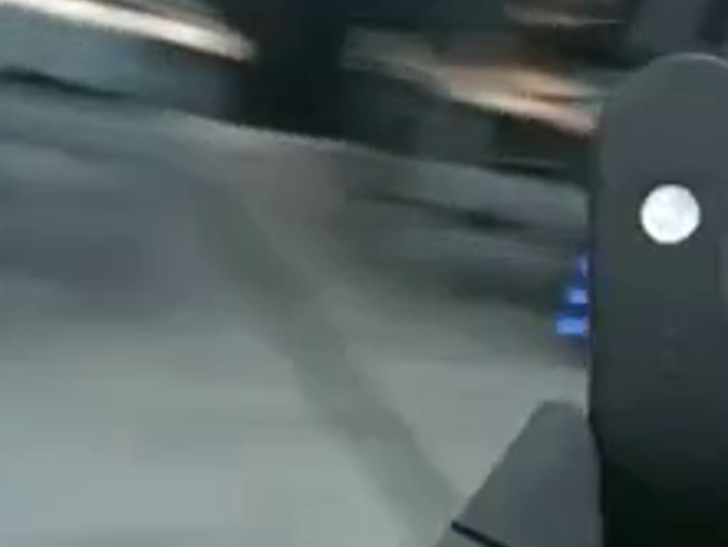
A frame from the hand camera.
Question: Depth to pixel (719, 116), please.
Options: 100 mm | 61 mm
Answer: 100 mm

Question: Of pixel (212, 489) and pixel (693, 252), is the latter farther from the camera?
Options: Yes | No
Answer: No

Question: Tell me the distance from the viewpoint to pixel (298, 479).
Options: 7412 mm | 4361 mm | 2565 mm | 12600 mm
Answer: 2565 mm

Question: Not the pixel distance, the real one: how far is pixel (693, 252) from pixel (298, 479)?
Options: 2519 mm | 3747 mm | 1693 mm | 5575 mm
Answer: 2519 mm

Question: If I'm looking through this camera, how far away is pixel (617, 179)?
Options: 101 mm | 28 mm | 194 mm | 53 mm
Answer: 101 mm

